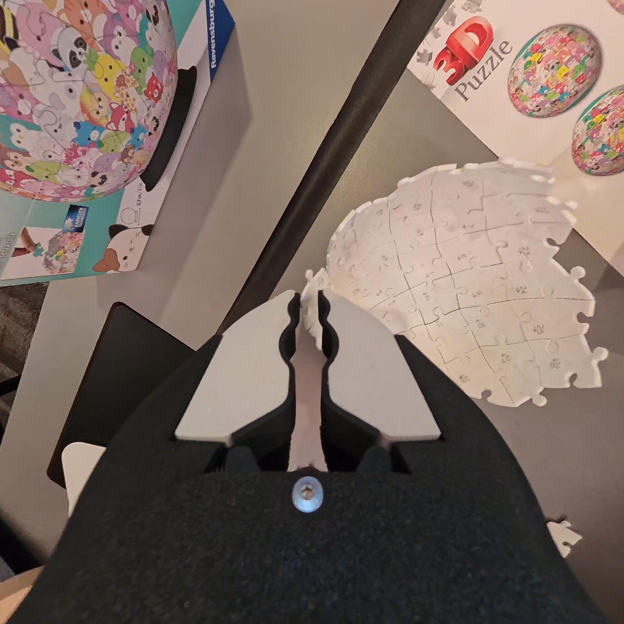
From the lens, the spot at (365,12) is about 15.8 cm away.
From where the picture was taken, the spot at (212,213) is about 20.3 cm away.
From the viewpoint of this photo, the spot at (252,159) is 18.9 cm away.
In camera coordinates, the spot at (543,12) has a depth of 14.6 cm.
